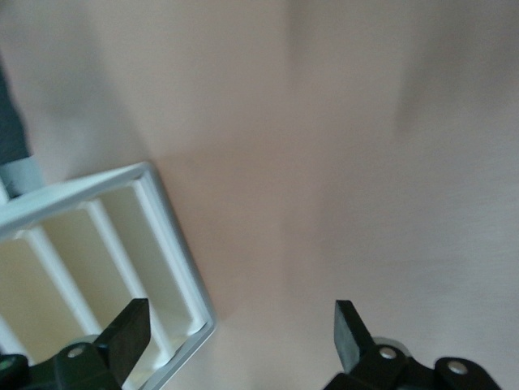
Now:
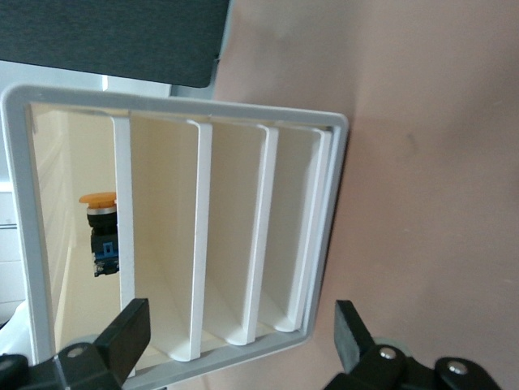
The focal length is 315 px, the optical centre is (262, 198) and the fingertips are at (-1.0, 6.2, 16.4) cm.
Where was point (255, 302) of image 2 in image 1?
[158, 326]
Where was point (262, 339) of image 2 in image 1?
[181, 348]
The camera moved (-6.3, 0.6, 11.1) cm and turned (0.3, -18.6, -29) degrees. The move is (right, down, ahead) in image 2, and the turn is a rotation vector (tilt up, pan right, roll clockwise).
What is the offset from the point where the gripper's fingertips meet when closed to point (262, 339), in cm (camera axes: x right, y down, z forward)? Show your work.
In image 1: (181, 348)
Lens distortion: small
Without the rotation = (181, 348) rotated by (-0.3, 18.6, 29) degrees = (222, 310)
Shift in x = 222 − 262 = -40 px
Pixels from centre = 222 − 262 = -40 px
Depth = (focal length × move right − pixels from centre × move ahead) / shift = (315 × (-6.3) − (-40) × 11.1) / (-40) = (-1984.5 − (-444)) / (-40) = -1540.5 / (-40) = 38.5 cm
Right of the camera = (x − centre x) × depth / focal length = (262 − 262) × 38.5 / 315 = 0.0 cm
Down from the camera = (y − centre y) × depth / focal length = (339 − 198) × 38.5 / 315 = 17.2 cm
Offset = (right, down, depth) − fingertips = (0.0, 17.2, 38.5) − (-1.0, 6.2, 16.4) = (1.0, 11.0, 22.1) cm
Between the fingers? no
